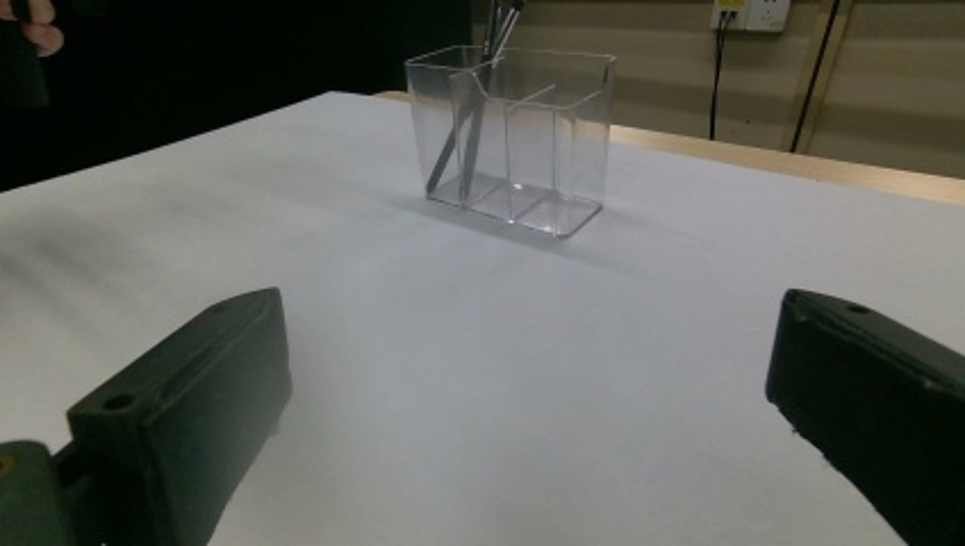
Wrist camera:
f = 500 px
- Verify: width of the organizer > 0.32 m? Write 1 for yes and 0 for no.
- 0
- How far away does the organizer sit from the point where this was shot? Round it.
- approx. 0.30 m
